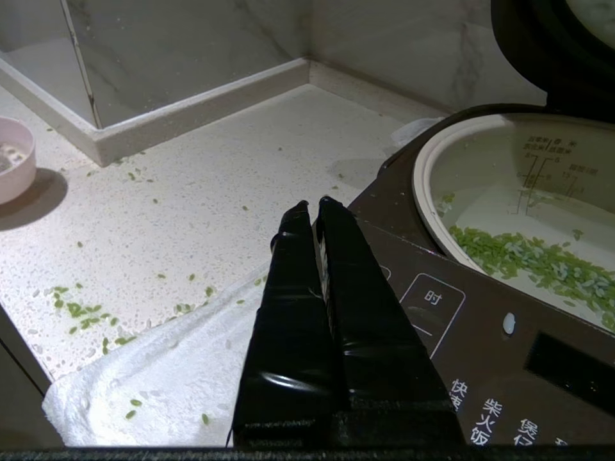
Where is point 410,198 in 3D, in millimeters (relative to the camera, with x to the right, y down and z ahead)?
(65, -20, 268)

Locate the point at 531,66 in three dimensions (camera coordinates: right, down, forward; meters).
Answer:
(0.182, -0.133, 0.349)

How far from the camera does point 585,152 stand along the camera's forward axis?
0.35 metres

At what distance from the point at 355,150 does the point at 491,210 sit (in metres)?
0.28

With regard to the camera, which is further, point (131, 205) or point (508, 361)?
point (131, 205)

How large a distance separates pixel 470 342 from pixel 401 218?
116 mm

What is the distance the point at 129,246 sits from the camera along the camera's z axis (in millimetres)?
441

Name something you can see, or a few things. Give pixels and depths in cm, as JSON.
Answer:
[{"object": "rice cooker", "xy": [523, 358], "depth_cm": 14.3}, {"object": "pot", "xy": [555, 193], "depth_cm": 38.5}]

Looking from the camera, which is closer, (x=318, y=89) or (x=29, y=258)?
(x=29, y=258)

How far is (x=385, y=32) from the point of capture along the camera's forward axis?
0.67 m

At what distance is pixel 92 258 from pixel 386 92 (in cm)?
52.6

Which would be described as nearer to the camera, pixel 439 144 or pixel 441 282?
pixel 441 282

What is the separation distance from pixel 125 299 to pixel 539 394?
0.36 metres

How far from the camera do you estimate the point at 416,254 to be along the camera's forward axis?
17.9 centimetres

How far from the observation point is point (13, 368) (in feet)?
2.09

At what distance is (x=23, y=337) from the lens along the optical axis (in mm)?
351

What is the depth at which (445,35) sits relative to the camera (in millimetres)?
611

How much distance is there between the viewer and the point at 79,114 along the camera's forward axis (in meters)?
0.55
